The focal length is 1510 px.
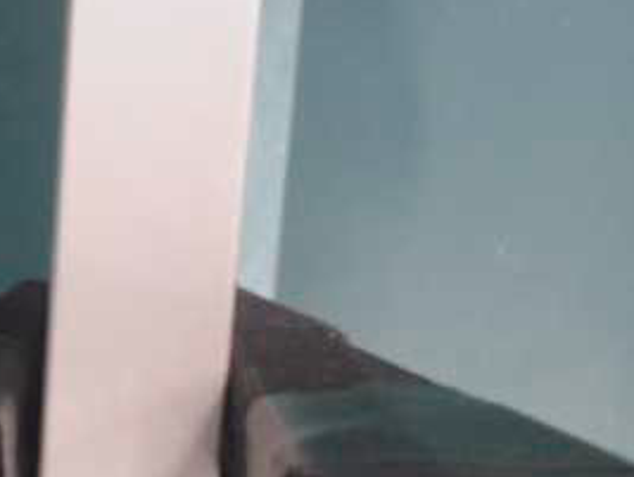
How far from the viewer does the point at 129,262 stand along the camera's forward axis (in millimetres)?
120

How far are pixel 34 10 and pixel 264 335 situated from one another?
6.5cm

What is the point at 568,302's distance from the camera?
19.4 cm

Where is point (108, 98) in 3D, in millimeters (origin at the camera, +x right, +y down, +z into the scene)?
(-16, -11, 117)

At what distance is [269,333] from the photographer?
0.428ft

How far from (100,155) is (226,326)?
18 millimetres

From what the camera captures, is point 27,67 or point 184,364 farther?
point 27,67

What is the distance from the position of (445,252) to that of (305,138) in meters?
0.023

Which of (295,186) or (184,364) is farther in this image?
(295,186)

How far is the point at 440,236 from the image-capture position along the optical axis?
0.190 metres

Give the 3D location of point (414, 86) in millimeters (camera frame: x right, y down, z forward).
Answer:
(12, -18, 186)

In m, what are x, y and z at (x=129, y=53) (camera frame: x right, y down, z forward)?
(-0.014, -0.014, 0.116)

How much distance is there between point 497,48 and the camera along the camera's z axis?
7.34 inches

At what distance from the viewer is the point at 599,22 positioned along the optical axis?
187 mm

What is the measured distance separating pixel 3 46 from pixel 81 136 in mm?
64

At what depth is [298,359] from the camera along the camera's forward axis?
0.121 metres

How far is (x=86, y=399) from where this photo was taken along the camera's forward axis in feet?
0.400

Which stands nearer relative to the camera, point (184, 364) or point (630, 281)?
point (184, 364)

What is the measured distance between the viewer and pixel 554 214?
0.192 metres

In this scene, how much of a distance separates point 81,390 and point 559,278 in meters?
0.087

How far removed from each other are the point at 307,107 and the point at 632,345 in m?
0.051
